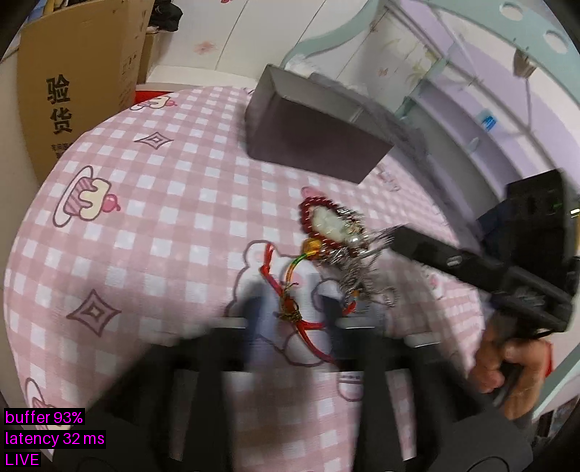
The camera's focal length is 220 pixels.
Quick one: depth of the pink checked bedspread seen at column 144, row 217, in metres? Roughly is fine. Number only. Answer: 0.12
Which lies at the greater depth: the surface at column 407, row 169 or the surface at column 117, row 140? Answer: surface at column 407, row 169
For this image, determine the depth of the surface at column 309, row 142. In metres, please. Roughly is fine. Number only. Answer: 0.19
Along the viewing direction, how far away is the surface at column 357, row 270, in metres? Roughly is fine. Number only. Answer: 0.17
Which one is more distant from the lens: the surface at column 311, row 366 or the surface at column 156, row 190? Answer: surface at column 156, row 190
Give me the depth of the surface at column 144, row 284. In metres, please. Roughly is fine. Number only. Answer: 0.10
